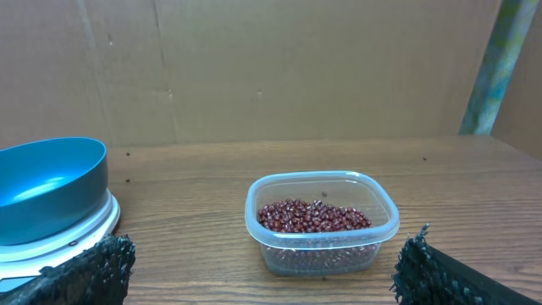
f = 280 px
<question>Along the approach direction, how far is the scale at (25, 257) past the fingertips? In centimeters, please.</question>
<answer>The scale at (25, 257) is 14.2 cm ahead.</answer>
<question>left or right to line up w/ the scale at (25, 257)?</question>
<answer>For the scale at (25, 257), it's left.</answer>
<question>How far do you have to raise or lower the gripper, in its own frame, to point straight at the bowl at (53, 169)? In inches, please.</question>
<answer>For the arm to point straight at the bowl at (53, 169), its up/down shift in the end effector's frame is 4.6 in down.</answer>
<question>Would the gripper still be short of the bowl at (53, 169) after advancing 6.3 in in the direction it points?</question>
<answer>Yes.</answer>
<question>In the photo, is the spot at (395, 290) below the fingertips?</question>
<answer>Yes.</answer>
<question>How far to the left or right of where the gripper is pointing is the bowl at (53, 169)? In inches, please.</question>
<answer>Just about 12.3 in to the left.</answer>
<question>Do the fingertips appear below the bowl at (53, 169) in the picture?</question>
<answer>Yes.</answer>
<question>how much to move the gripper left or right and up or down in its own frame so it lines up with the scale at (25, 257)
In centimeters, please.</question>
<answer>The gripper should go 25.8 cm to the left and 15.1 cm down.</answer>
